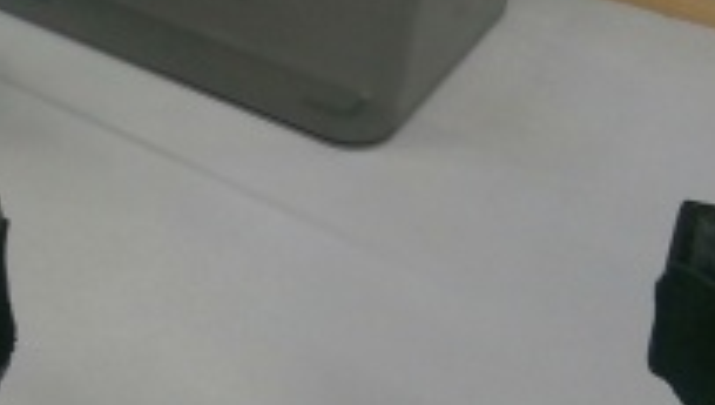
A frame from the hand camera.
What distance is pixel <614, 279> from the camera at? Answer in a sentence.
The camera sees pixel <614, 279> at a depth of 26.1 cm.
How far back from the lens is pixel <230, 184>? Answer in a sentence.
The camera sees pixel <230, 184> at a depth of 27.2 cm.
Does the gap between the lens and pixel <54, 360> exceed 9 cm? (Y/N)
Y.
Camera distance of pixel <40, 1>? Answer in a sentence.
Pixel <40, 1> appears at a camera distance of 32.8 cm.
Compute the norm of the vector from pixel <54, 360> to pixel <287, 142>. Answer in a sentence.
The vector from pixel <54, 360> to pixel <287, 142> has a length of 12.5 cm.
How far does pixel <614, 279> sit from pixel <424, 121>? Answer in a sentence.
A straight line from pixel <424, 121> to pixel <614, 279> would be 9.8 cm long.
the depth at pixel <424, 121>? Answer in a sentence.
Pixel <424, 121> has a depth from the camera of 31.6 cm.
